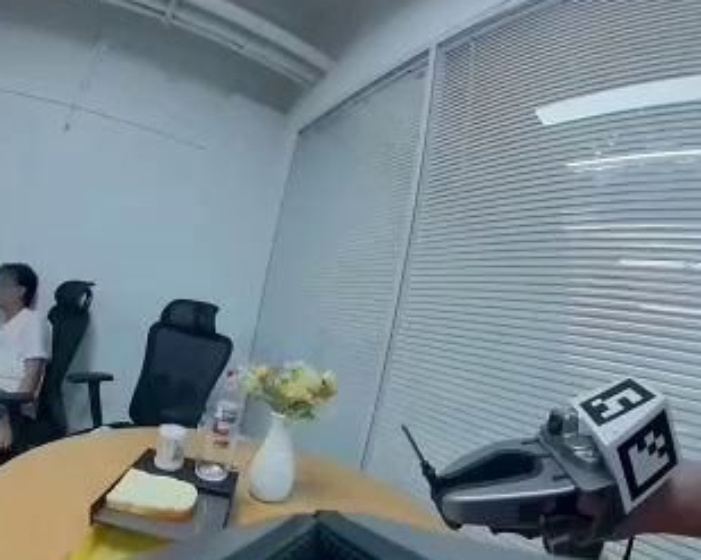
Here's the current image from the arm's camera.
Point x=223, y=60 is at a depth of 2.2 m.
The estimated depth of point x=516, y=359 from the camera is 0.8 m.
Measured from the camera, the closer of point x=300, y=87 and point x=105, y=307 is point x=105, y=307.
